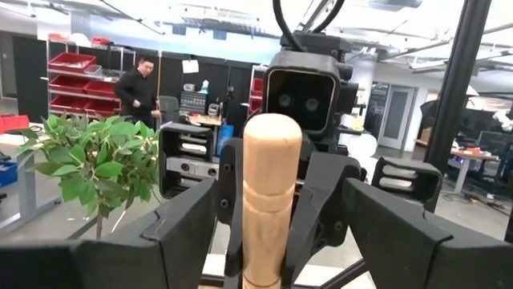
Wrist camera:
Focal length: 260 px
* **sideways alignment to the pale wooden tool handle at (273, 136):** Left: 6mm.
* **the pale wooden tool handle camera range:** 70mm.
